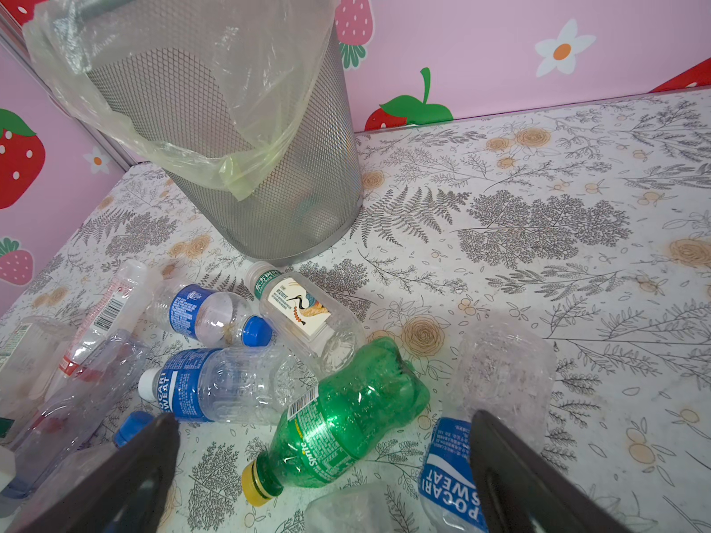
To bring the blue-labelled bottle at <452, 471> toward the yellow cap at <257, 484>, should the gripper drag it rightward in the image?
no

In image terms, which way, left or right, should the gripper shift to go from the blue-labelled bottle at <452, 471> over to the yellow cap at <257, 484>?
left

